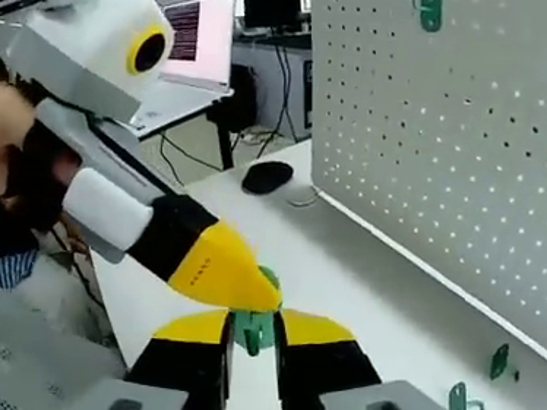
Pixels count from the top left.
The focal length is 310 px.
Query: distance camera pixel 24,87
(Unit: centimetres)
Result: That's 9.8 cm.
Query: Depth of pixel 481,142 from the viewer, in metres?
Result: I'd say 0.259 m.
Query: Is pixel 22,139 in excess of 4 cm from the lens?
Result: Yes
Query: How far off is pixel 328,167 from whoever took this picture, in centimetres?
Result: Pixel 328,167 sits about 48.9 cm away.
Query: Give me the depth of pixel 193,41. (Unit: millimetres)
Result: The camera is 687 mm from pixel 193,41.
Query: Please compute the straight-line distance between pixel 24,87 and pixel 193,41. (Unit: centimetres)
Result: Close to 69.8 cm.
